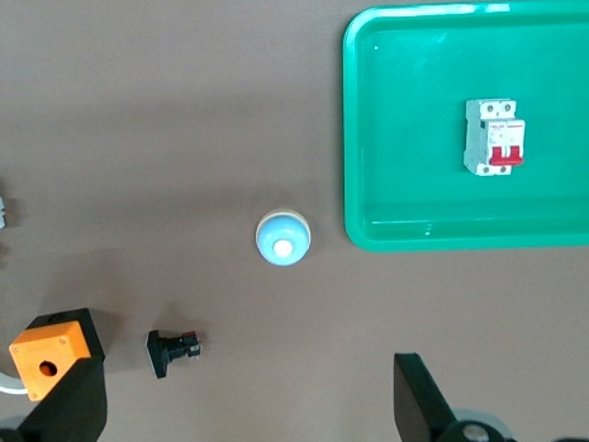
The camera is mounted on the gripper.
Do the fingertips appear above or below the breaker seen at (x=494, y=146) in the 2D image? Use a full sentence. In the 2D image, the fingertips are below the breaker seen at (x=494, y=146).
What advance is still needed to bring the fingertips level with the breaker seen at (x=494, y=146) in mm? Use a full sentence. Counting only the direction the gripper points, the breaker seen at (x=494, y=146) is ahead of the jaw tips by 325 millimetres.
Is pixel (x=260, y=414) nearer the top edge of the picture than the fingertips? No.
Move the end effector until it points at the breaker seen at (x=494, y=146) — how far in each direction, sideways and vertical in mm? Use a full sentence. Depth aside, aligning with the breaker seen at (x=494, y=146) needs a move of 224 millimetres right and 61 millimetres up.
